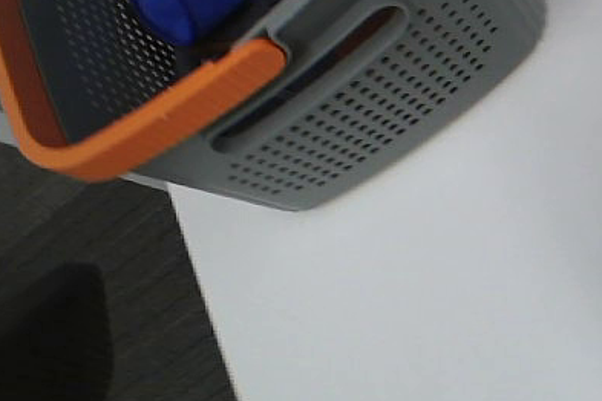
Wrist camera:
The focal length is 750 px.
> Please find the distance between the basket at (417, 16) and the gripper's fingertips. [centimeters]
Close to 26.3 cm.
